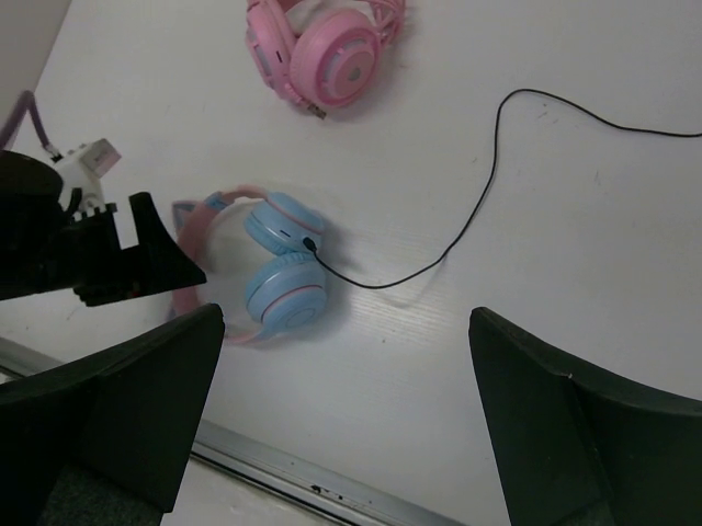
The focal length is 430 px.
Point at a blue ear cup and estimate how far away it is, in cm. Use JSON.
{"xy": [286, 295], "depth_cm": 40.4}
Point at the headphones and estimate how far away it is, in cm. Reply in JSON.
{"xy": [325, 68], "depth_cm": 43.9}
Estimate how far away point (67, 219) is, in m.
0.370
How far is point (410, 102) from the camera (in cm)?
48.9
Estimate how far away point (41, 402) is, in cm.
6.7
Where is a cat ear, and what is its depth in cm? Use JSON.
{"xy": [183, 208], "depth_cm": 53.0}
